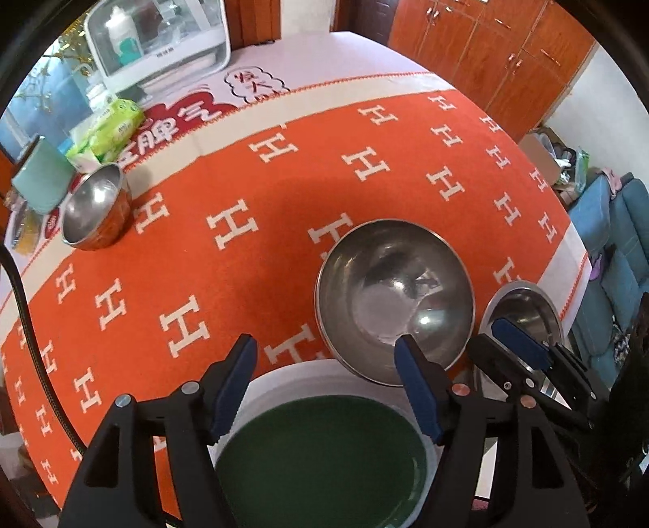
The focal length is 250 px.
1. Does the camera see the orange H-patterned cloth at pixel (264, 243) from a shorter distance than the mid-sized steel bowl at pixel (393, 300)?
no
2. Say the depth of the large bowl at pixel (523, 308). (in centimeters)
20.7 centimeters
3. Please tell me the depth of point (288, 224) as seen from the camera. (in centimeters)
24.6 centimeters
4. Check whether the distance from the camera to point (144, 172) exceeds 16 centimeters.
yes
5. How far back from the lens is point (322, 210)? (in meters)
0.254 meters
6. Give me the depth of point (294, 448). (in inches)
6.1 inches
